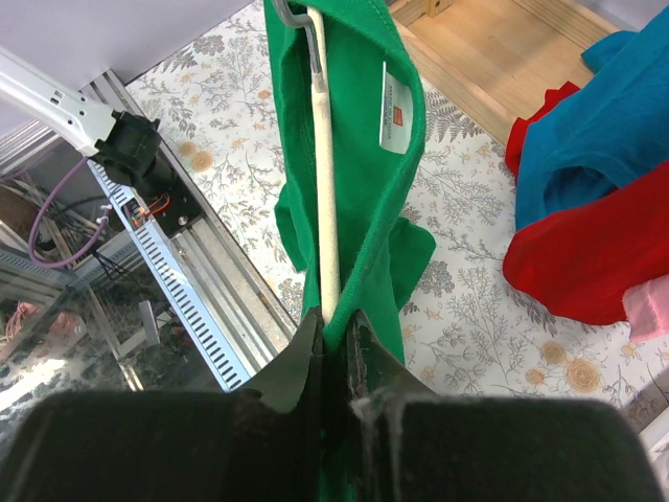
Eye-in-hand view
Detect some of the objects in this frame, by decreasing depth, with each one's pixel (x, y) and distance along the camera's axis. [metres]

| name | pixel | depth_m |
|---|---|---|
| wooden box | [497, 61] | 0.673 |
| red cloth | [580, 261] | 0.353 |
| blue cloth | [609, 134] | 0.310 |
| pink cloth | [646, 305] | 0.290 |

